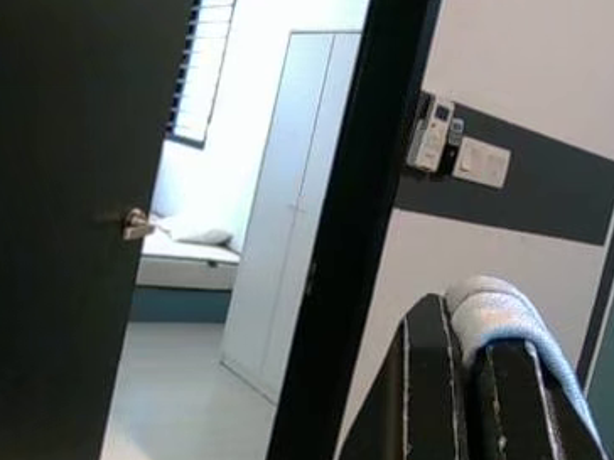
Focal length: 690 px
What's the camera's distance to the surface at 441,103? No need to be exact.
approx. 44 in
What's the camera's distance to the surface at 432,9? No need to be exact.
approx. 42 in
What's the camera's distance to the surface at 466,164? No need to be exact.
approx. 47 in
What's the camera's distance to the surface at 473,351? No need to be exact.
approx. 3 in
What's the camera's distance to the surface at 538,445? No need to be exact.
approx. 3 in
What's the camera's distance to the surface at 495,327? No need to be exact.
approx. 3 in
